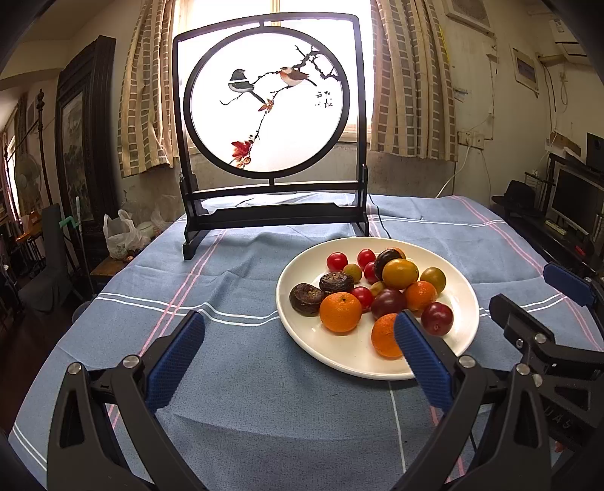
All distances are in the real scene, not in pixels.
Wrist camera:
<question>Give an estimate of the distance between point x=143, y=266 and point x=369, y=441. Round it.</question>
<answer>44 centimeters.</answer>
<question>Give an estimate of the distance between point x=322, y=443 and point x=486, y=287. Round it.</question>
<answer>33 centimeters.</answer>
<question>Give an estimate of the distance between point x=357, y=57 and point x=172, y=187. Round it.</question>
<answer>117 centimeters.</answer>
<question>Which object lies further away from the lens, point x=357, y=57 or point x=172, y=187?</question>
<answer>Point x=172, y=187.</answer>
<question>Figure out whether point x=315, y=309 or point x=322, y=443 is nearer the camera.</question>
<answer>Point x=322, y=443.</answer>
<question>depth of point x=143, y=266
Round it.</question>
<answer>37 centimeters.</answer>
